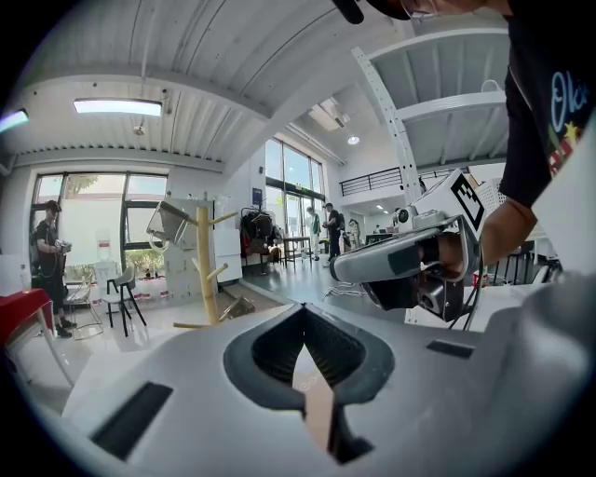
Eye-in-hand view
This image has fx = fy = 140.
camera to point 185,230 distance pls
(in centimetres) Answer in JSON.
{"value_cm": 204.8}
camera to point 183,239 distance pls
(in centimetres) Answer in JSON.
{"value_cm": 202.0}
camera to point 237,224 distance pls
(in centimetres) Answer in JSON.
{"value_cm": 312.3}
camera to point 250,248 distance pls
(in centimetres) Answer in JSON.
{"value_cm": 288.5}
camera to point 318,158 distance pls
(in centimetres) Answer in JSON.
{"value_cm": 622.6}
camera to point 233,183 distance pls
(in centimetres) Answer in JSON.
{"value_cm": 318.4}
